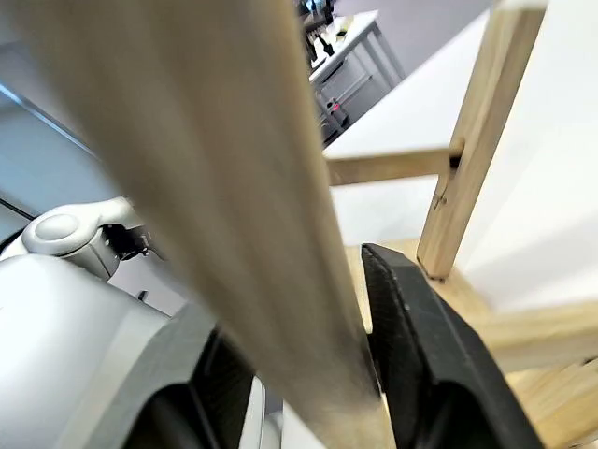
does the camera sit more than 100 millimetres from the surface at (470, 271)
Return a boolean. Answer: True
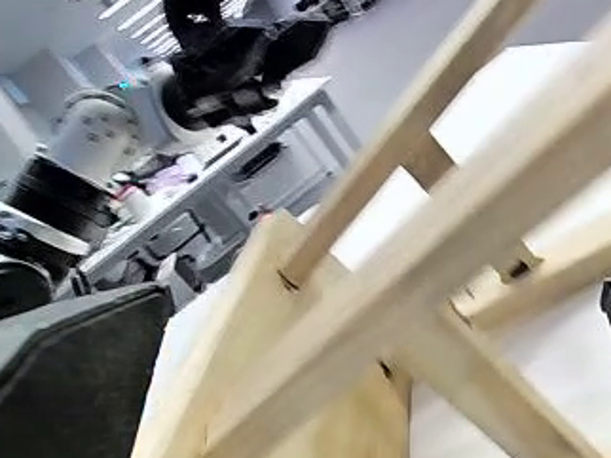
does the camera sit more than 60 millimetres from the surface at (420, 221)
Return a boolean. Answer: True
